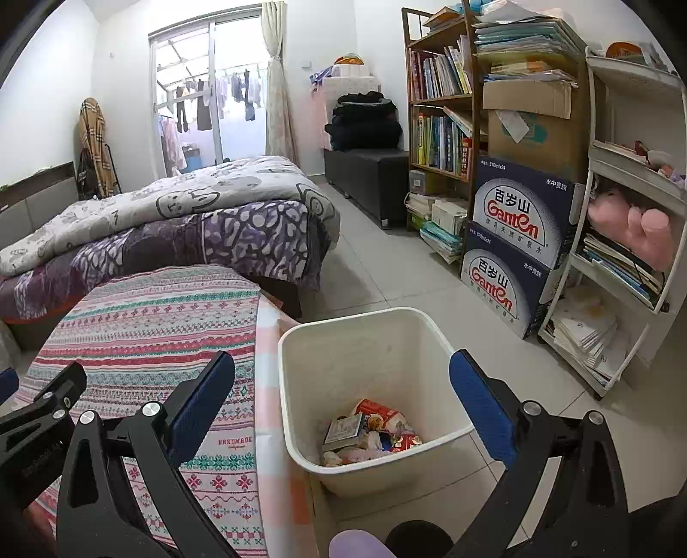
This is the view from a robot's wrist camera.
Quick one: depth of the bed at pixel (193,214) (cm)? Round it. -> 62 centimetres
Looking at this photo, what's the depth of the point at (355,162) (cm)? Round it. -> 148 centimetres
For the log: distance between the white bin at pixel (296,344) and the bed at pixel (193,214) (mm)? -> 498 millimetres
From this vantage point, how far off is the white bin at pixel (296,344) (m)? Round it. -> 0.38 metres
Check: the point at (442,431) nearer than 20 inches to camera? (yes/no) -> yes
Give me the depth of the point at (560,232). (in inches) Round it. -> 19 inches
